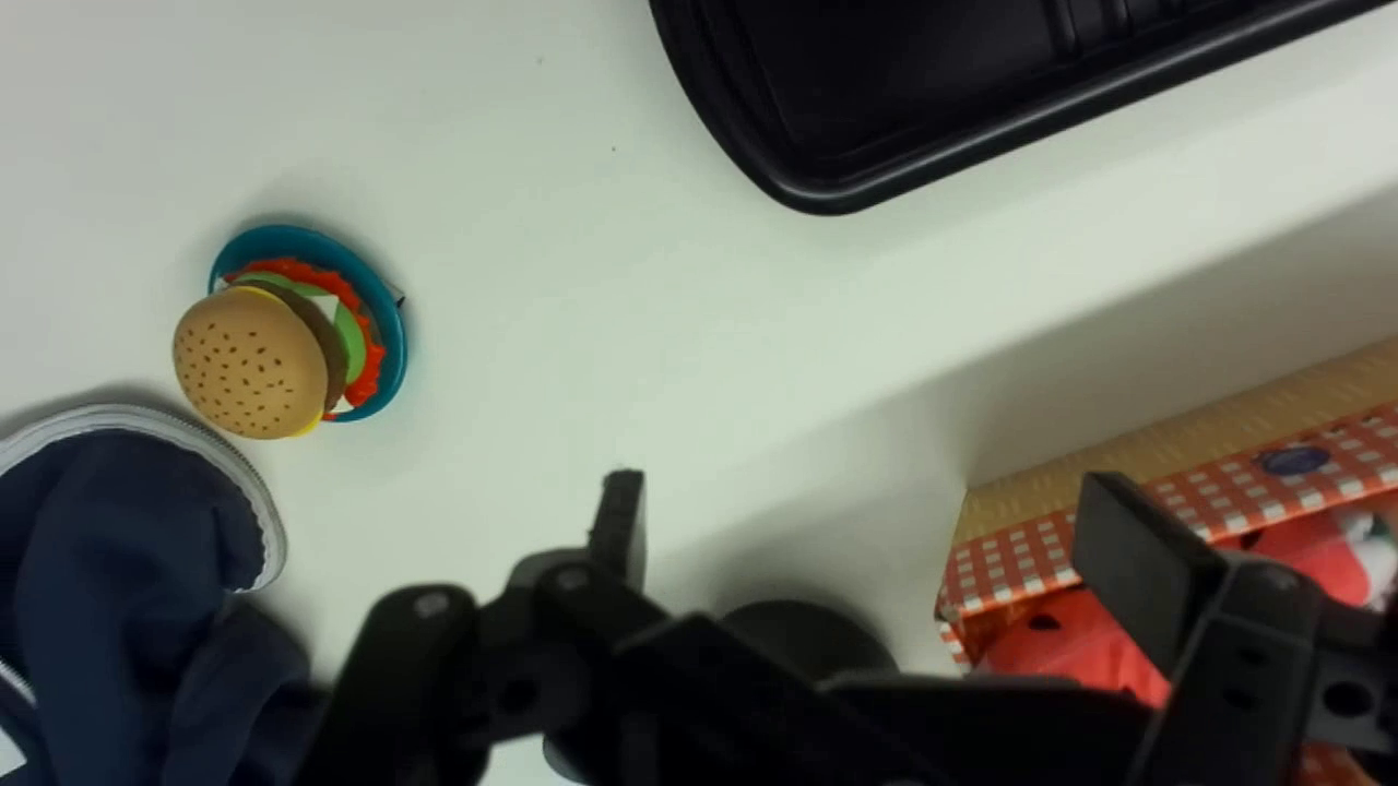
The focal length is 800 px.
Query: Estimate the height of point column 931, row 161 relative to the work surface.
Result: 0.024 metres
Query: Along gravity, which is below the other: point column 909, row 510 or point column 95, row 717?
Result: Point column 909, row 510
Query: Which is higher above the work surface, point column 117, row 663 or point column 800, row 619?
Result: Point column 117, row 663
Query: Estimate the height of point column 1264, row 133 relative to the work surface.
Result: 0.000 metres
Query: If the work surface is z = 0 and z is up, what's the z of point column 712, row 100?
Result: 0.031 metres
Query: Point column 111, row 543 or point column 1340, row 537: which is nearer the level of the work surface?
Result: Point column 111, row 543
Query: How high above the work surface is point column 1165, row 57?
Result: 0.024 metres
